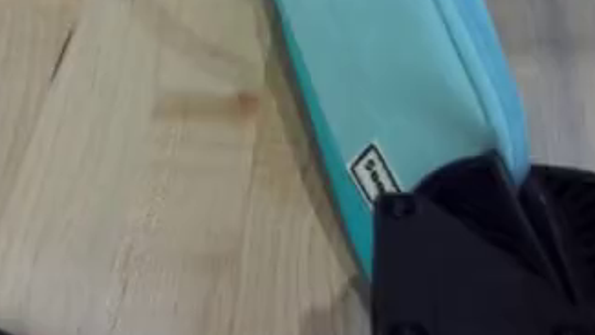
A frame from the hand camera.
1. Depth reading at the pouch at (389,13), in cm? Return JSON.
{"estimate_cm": 22.1}
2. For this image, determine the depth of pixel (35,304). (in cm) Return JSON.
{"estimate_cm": 26.2}
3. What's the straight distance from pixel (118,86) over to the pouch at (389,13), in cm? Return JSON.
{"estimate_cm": 14.0}
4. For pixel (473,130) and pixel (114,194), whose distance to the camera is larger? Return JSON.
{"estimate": "pixel (114,194)"}
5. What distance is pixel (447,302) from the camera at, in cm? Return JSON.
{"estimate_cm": 12.1}
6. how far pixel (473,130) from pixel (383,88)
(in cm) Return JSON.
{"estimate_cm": 3.6}
